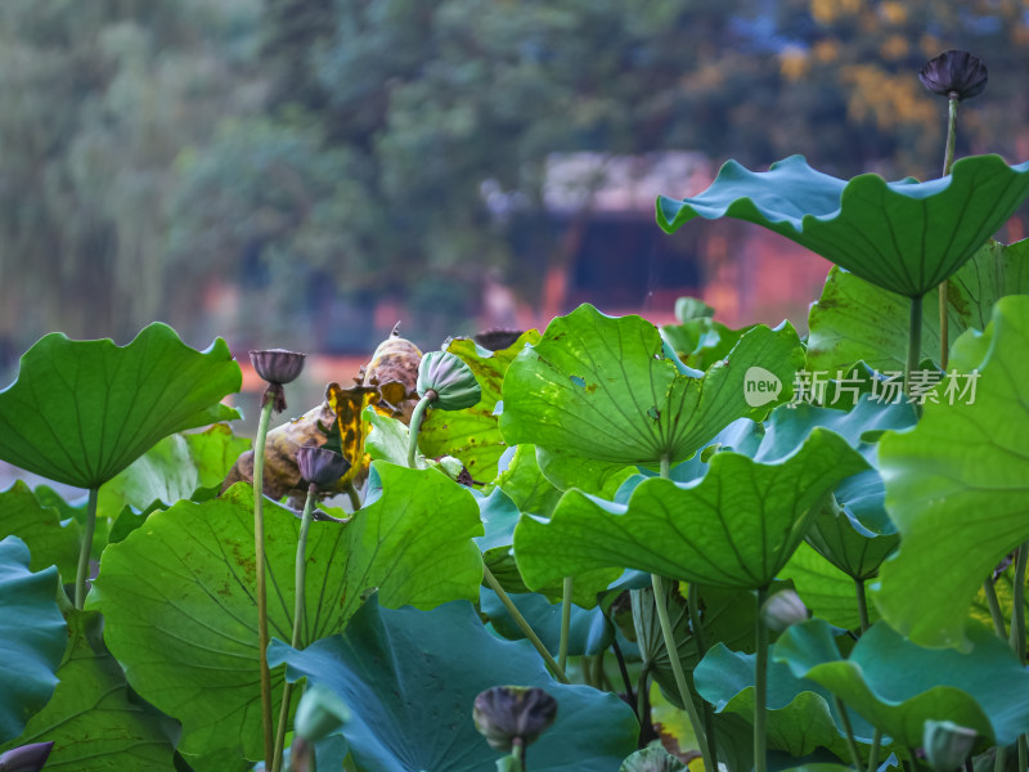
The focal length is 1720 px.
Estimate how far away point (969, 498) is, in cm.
179.9
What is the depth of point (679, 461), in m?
2.376
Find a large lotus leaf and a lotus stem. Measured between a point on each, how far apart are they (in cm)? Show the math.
Large lotus leaf: pixel (215, 589), depth: about 226.2 cm
Lotus stem: pixel (944, 173), depth: about 224.4 cm
Gap in the image plane: about 109.9 cm
Depth gap = 226.2 - 224.4 = 1.8 cm
Total distance = sqrt(gap in the image plane^2 + depth gap^2) = sqrt(109.9^2 + 1.8^2) = 109.9 cm
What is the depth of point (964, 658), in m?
1.927
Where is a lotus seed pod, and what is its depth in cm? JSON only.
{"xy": [513, 716], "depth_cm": 179.3}
